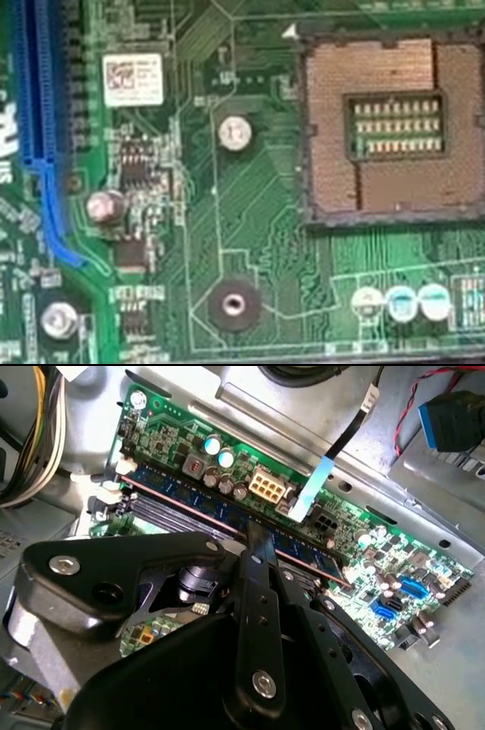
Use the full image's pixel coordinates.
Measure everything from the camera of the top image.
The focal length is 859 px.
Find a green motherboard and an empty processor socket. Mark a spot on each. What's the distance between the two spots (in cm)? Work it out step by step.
Green motherboard: pixel (217, 224), depth ≈ 19.0 cm
Empty processor socket: pixel (397, 126), depth ≈ 19.0 cm
Offset in the image plane ≈ 4.5 cm
Depth offset = 19.0 - 19.0 = 0.0 cm
Straight-line distance = sqrt(offset in the image plane^2 + depth offset^2) = sqrt(4.5^2 + 0.0^2) = 4.5 cm
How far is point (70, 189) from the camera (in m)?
0.189
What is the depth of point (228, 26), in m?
0.189
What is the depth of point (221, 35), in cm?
18.9
